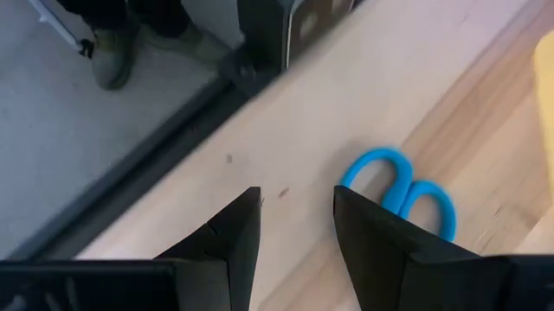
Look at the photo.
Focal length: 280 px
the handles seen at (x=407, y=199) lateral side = Right.
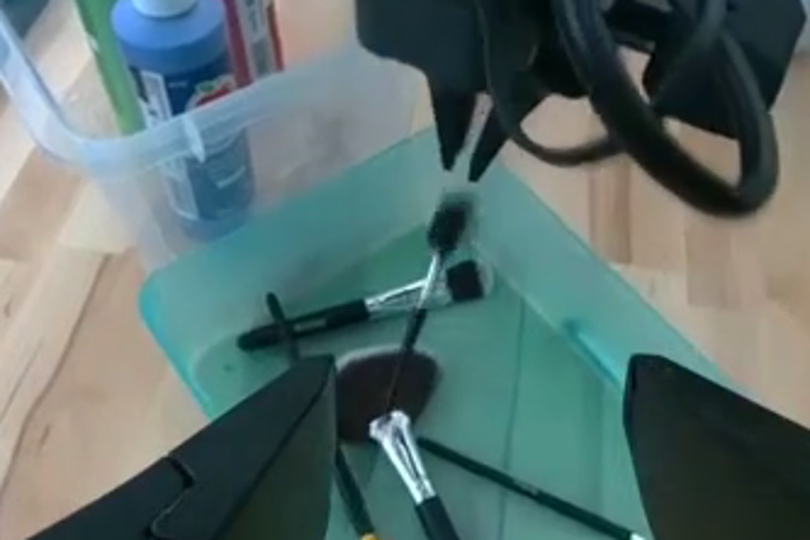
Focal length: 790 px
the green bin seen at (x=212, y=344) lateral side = Left.
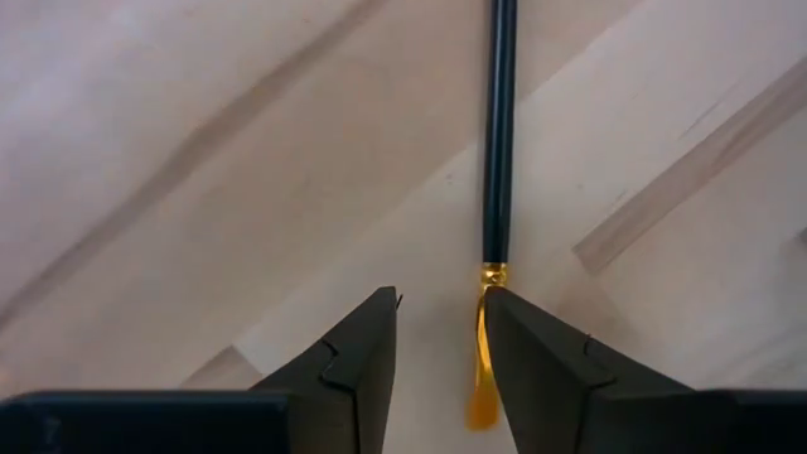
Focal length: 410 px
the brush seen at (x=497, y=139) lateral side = Right.
